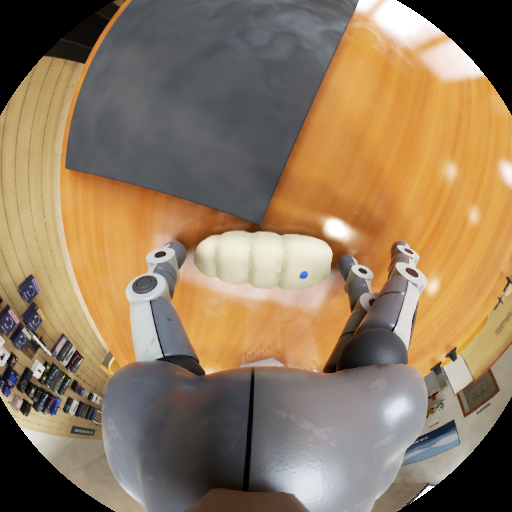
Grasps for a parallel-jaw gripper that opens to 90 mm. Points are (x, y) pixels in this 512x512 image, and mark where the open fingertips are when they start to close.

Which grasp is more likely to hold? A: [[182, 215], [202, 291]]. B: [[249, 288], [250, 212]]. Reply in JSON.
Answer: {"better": "B", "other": "slips"}

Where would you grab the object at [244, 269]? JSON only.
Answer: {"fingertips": [[238, 286], [264, 211]]}

